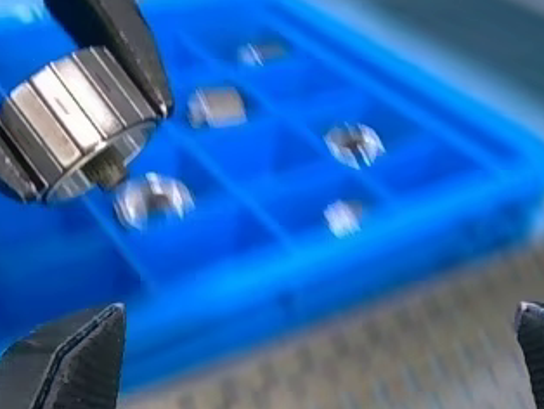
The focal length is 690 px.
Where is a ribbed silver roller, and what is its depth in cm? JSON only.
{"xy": [75, 118], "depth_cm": 14.4}
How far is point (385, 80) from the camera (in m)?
0.34
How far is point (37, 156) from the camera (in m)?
0.14
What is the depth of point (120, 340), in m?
0.10
